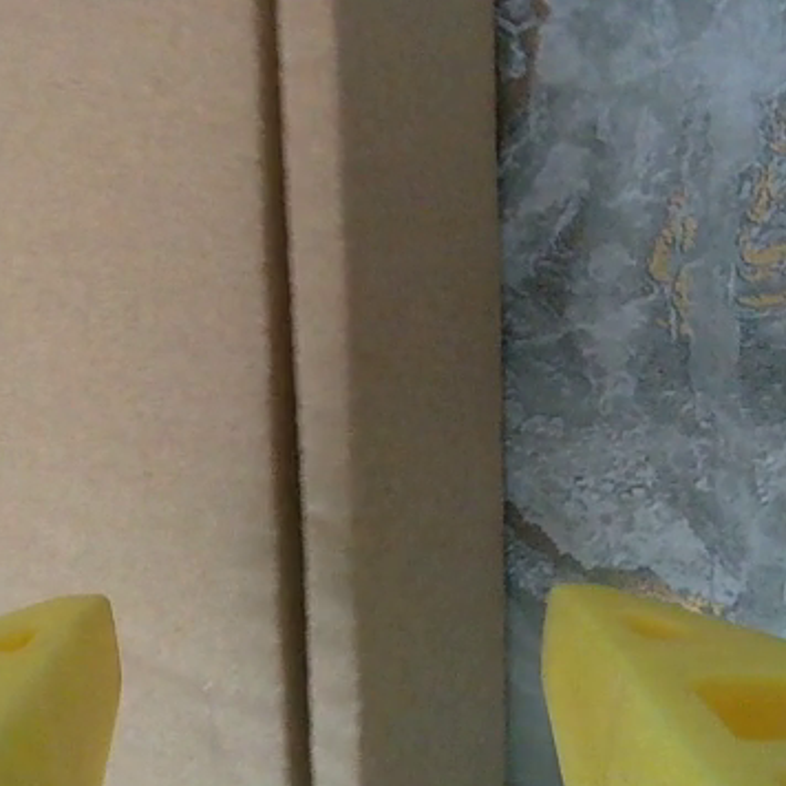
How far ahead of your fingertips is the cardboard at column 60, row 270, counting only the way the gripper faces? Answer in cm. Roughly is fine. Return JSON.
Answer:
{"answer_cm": 4}
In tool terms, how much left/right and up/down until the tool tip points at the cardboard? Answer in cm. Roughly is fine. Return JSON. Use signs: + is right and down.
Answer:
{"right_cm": -4, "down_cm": -2}
